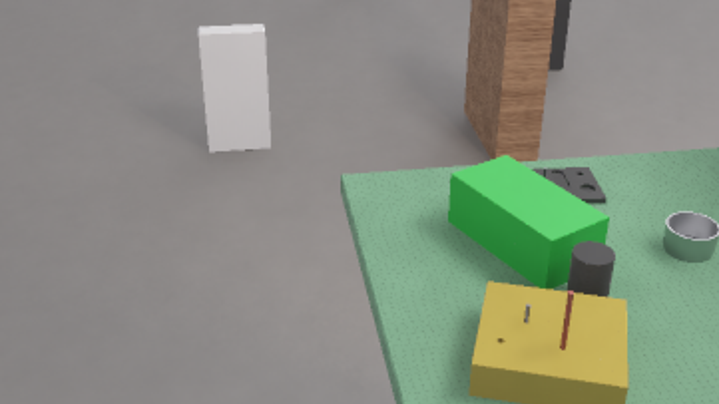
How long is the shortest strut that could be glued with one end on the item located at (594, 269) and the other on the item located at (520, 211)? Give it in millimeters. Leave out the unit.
10
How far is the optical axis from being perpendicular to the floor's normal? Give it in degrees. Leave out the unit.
31
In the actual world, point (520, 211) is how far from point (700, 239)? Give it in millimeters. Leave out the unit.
208
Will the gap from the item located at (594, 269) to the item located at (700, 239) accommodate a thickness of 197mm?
No
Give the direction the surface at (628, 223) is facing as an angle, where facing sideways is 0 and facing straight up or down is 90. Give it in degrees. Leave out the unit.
90
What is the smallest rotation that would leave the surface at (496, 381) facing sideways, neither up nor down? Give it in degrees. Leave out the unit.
0
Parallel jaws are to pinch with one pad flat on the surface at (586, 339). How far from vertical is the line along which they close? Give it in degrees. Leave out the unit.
0
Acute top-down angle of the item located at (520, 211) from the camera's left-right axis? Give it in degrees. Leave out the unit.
57
